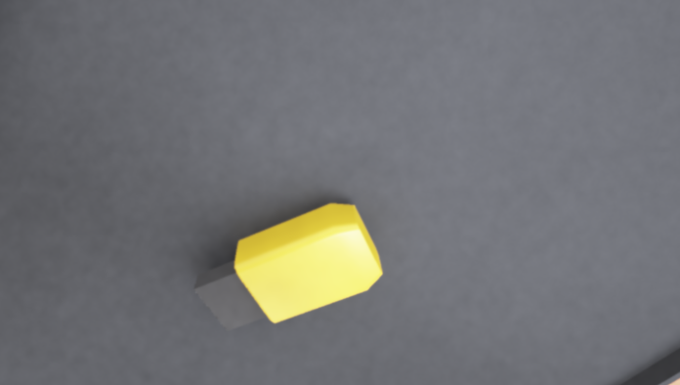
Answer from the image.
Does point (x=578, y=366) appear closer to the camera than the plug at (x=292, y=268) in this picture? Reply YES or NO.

NO

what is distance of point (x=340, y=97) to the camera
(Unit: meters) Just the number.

0.124

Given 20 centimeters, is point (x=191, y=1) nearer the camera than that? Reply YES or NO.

YES

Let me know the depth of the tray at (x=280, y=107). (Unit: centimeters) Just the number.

12.4

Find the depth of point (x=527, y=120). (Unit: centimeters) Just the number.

13.2

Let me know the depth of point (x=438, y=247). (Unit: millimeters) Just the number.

152

